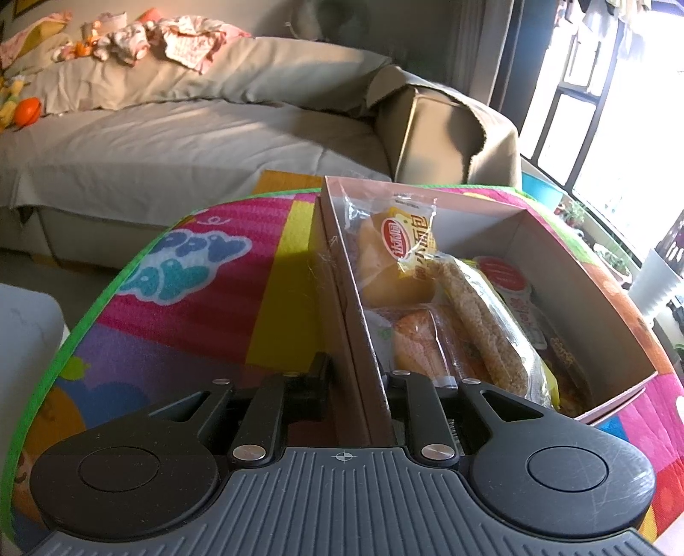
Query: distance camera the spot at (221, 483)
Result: Roughly 50 millimetres.
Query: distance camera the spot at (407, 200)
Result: Roughly 215 millimetres.
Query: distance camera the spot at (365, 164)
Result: Roughly 683 millimetres.
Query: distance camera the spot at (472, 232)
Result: Roughly 245 millimetres.
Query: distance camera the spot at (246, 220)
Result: Roughly 265 millimetres.
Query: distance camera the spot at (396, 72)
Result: Roughly 798 millimetres.
